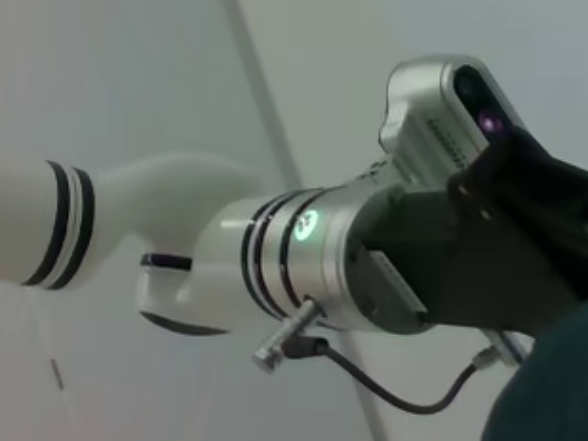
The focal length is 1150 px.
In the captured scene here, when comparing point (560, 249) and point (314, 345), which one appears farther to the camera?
point (314, 345)

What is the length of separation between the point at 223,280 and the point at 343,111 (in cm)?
85.5

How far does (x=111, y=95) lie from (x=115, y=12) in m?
0.117

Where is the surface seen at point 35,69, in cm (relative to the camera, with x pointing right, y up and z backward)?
(-34.6, 20.3, -157.2)

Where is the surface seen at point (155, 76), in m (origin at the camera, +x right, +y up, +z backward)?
(-0.190, 0.198, -1.594)

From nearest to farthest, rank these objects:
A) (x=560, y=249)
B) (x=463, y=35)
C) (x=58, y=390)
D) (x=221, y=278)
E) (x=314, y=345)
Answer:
1. (x=560, y=249)
2. (x=314, y=345)
3. (x=221, y=278)
4. (x=463, y=35)
5. (x=58, y=390)

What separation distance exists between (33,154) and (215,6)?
323 mm

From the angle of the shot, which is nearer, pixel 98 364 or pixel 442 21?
pixel 442 21

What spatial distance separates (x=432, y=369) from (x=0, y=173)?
2.909ft

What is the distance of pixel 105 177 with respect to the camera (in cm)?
55.3

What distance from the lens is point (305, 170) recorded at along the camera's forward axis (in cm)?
152.9

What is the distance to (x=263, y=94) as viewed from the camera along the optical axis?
1.603 m

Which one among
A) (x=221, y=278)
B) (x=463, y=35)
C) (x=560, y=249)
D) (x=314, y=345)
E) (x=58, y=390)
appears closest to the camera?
(x=560, y=249)

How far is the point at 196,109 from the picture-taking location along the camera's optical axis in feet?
5.241

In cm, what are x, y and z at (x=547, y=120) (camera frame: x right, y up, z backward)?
(20.9, 8.3, -94.3)

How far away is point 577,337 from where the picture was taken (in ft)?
0.813

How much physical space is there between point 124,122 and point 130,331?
0.283m

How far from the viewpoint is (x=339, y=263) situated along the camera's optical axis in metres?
0.416

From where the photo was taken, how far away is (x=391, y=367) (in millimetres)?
1466

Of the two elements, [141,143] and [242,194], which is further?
[141,143]

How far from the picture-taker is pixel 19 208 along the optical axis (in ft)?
1.710

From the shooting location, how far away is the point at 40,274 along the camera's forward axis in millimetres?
540

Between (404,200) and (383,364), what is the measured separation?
1.099m
